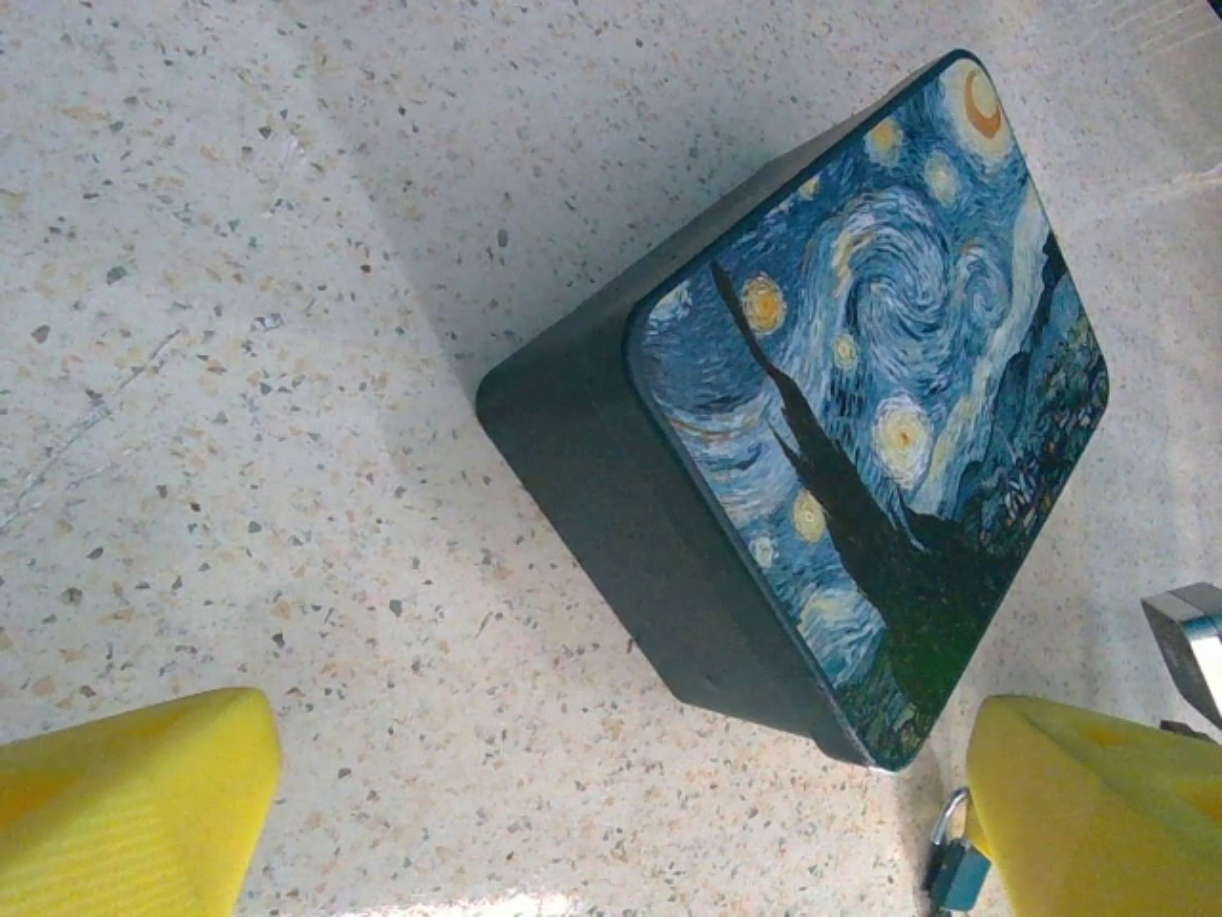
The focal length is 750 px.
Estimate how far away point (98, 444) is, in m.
0.15
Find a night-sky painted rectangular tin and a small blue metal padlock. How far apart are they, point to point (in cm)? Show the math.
Night-sky painted rectangular tin: pixel (860, 383), depth ~ 17.7 cm
Small blue metal padlock: pixel (953, 866), depth ~ 29.2 cm
Gap across the image ~ 19.6 cm
Depth gap = 29.2 - 17.7 = 11.5 cm
Total distance = sqrt(gap across the image**2 + depth gap**2) = sqrt(19.6**2 + 11.5**2) = 22.7 cm
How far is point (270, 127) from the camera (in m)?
0.18
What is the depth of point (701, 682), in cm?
20.8
